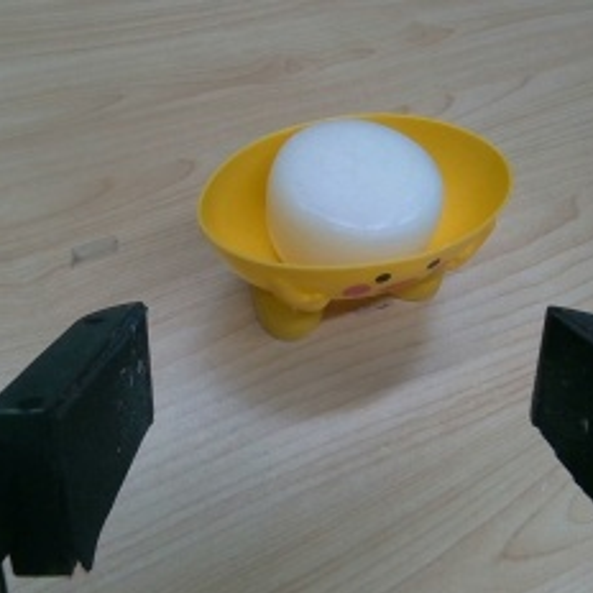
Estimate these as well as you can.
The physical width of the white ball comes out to 6.3 centimeters.
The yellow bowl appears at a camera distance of 19.5 centimeters.
